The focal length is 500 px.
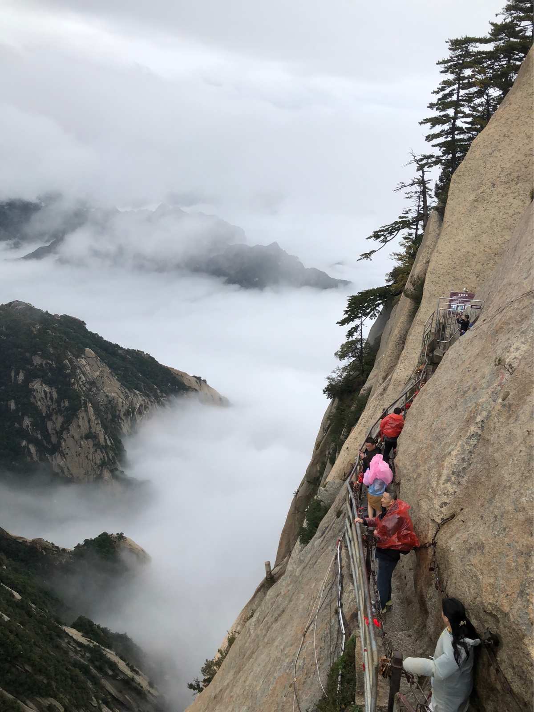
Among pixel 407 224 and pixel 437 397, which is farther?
pixel 407 224

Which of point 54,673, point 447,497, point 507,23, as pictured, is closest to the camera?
point 447,497

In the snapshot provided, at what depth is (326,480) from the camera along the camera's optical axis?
22875 mm

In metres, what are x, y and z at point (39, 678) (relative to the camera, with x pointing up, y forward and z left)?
(-32.76, 50.44, 23.08)

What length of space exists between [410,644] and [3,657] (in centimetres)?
5546

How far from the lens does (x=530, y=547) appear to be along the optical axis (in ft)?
21.4

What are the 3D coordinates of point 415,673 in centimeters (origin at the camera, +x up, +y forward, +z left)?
(-421, 658, -197)

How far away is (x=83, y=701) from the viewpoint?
53969mm

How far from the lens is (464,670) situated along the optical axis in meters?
6.33

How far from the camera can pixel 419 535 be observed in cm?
916

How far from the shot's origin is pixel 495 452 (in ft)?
26.7

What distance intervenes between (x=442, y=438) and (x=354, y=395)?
23227 millimetres

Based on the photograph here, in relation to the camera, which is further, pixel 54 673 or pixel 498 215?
pixel 54 673

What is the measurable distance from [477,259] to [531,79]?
28.7 feet

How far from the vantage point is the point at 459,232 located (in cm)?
2338

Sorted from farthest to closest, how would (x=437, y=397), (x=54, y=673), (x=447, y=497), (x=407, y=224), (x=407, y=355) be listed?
1. (x=54, y=673)
2. (x=407, y=224)
3. (x=407, y=355)
4. (x=437, y=397)
5. (x=447, y=497)

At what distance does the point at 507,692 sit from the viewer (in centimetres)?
609

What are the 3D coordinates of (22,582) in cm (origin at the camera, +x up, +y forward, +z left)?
(-3386, 7412, 3652)

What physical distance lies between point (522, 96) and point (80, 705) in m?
66.0

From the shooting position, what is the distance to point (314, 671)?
33.6ft

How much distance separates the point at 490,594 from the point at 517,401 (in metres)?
3.21

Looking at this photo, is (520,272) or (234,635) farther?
(234,635)

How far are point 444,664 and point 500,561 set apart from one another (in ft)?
5.07
